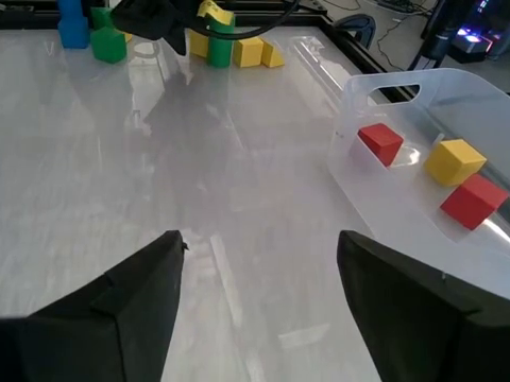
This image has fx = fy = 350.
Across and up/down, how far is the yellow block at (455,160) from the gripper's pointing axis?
19.7 cm right; 2.7 cm down

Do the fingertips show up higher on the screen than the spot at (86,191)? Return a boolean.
False

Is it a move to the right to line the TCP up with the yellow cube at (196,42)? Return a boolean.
False

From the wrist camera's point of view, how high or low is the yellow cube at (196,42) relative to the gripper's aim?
7.9 cm up

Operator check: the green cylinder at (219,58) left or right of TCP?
Left

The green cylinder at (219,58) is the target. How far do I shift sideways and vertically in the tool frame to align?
1.8 cm left; 5.9 cm up

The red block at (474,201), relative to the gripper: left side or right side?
Right

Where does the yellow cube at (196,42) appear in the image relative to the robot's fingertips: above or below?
Above

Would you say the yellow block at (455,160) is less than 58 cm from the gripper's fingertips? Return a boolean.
True

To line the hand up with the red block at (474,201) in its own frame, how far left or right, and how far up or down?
19.1 cm right; 4.9 cm down

